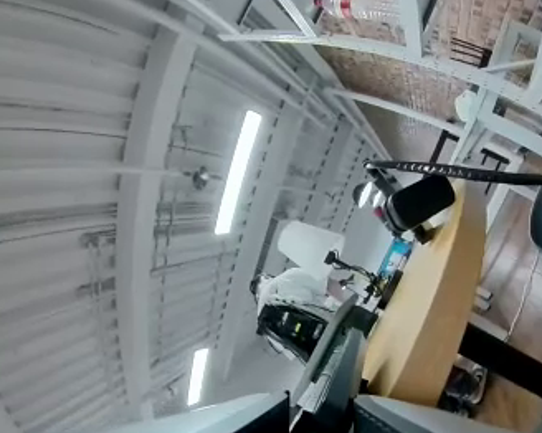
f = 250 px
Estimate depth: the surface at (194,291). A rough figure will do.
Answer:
Looks like 11 ft.
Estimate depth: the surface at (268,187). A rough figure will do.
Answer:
Looks like 12 ft.
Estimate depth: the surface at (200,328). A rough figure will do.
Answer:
Looks like 12 ft.
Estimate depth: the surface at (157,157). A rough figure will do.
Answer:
Looks like 7 ft.
